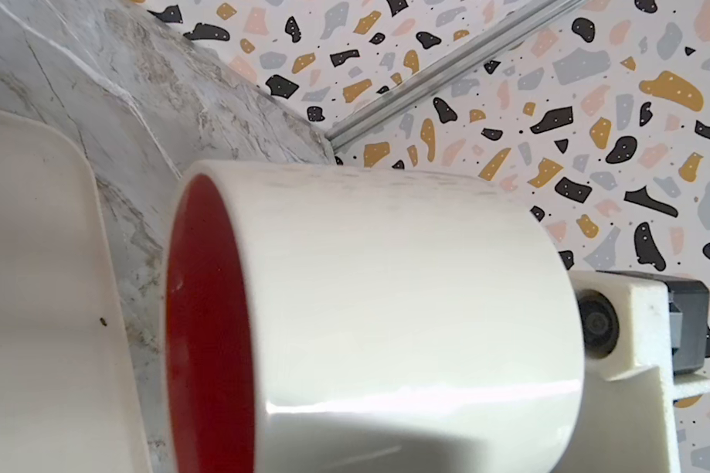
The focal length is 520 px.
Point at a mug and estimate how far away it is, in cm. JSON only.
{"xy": [377, 362], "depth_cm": 8.9}
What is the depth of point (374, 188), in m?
0.110
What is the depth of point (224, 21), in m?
0.604
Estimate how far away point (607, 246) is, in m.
0.679
